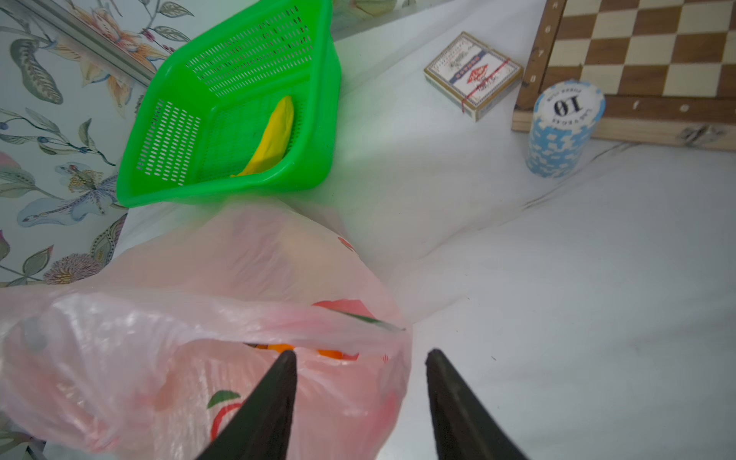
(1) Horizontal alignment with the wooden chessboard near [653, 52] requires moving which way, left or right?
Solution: Right.
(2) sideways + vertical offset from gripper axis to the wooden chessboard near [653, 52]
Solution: 0.231 metres to the right / 0.105 metres up.
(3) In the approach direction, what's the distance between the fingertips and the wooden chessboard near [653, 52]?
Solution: Around 0.167 metres.
